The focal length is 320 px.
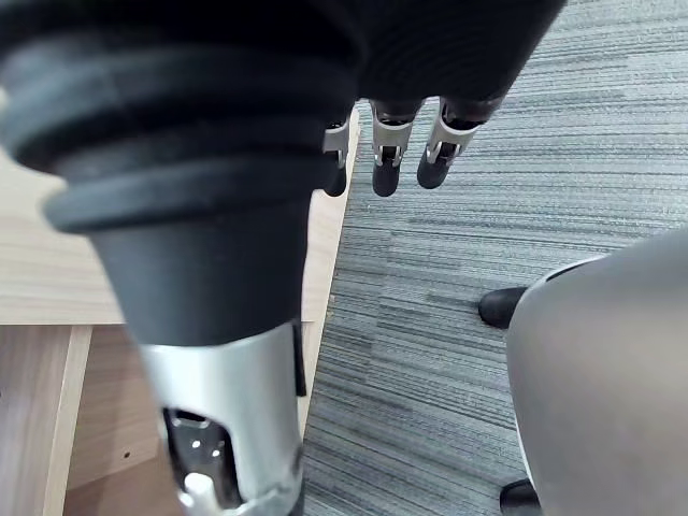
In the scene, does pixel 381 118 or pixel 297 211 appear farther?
pixel 381 118

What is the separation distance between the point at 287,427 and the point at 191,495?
22 mm

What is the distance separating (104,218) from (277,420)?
49mm

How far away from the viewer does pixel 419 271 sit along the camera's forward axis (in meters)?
0.626

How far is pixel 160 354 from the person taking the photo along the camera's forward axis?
0.060 meters

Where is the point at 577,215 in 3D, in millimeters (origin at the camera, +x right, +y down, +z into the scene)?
(392, -90, 520)

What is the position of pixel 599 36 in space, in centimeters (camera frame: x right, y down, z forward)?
(44.6, -39.8, 53.2)

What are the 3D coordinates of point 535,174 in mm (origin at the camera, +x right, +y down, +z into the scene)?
(346, -166, 556)

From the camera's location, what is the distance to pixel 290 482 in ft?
0.236

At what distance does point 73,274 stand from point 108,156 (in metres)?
0.279

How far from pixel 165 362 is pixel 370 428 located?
0.644 metres

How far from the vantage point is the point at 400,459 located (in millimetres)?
593

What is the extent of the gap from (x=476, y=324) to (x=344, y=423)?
0.324 meters

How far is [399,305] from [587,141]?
0.417 m

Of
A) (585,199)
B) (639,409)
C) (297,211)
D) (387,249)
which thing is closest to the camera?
(297,211)

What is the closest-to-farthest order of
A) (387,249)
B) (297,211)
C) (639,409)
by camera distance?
(297,211), (639,409), (387,249)

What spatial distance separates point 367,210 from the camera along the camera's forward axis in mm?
694

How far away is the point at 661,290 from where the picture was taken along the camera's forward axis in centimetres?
12.3

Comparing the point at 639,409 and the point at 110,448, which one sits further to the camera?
the point at 110,448

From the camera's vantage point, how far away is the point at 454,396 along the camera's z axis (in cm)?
56.9

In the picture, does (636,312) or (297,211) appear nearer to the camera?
(297,211)

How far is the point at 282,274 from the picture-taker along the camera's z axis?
63mm

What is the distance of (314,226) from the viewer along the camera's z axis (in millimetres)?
650
